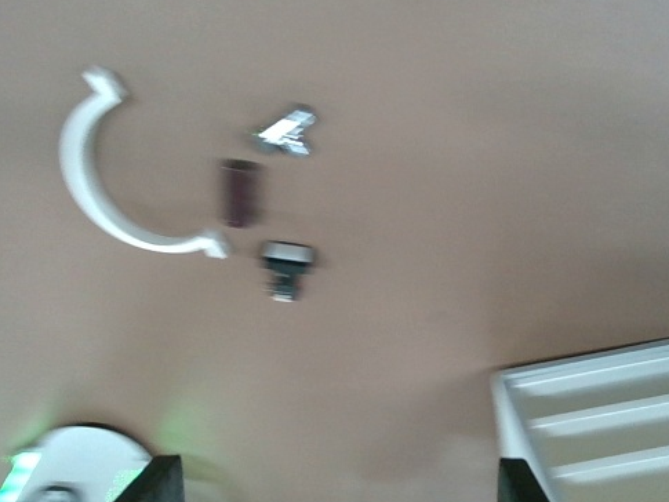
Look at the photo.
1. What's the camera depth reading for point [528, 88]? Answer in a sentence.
It's 19.3 inches away.
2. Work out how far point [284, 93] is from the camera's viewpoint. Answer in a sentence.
It's about 19.9 inches away.
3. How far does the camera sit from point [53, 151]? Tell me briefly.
21.3 inches.
